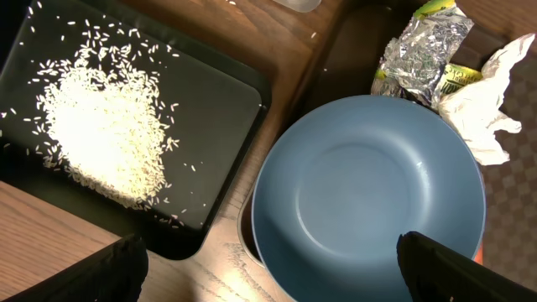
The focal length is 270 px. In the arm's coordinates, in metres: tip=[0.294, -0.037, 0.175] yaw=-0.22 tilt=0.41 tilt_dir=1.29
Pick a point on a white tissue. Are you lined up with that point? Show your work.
White tissue: at (468, 111)
Where the gripper would land: (264, 183)
Offset right in the picture: about 0.183 m
Offset up in the picture: about 0.065 m
Picture right, in the arm's axes = (cos(yaw), sin(yaw)) = (cos(-0.22), sin(-0.22)) = (0.976, -0.218)
Picture up, in the arm's axes = (-sin(yaw), cos(yaw)) = (0.218, 0.976)
Move = offset right * picture right + offset up * picture up = 0.183 * (0.976, -0.218) + 0.065 * (0.218, 0.976) = (0.193, 0.024) m
New position = tip + move = (0.294, -0.037) + (0.193, 0.024) = (0.487, -0.013) m
Distance to move = sqrt(0.193^2 + 0.024^2) = 0.194 m
Lined up (within 0.02 m)? 0.194 >= 0.02, so no
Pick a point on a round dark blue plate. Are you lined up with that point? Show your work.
Round dark blue plate: at (370, 176)
Where the gripper would land: (264, 183)
Offset right in the picture: about 0.108 m
Offset up in the picture: about 0.002 m
Picture right, in the arm's axes = (cos(yaw), sin(yaw)) = (cos(-0.22), sin(-0.22)) = (0.976, -0.218)
Picture up, in the arm's axes = (-sin(yaw), cos(yaw)) = (0.218, 0.976)
Move = offset right * picture right + offset up * picture up = 0.108 * (0.976, -0.218) + 0.002 * (0.218, 0.976) = (0.106, -0.022) m
New position = tip + move = (0.294, -0.037) + (0.106, -0.022) = (0.400, -0.059) m
Distance to move = sqrt(0.106^2 + (-0.022)^2) = 0.108 m
Lined up (within 0.02 m)? 0.108 >= 0.02, so no
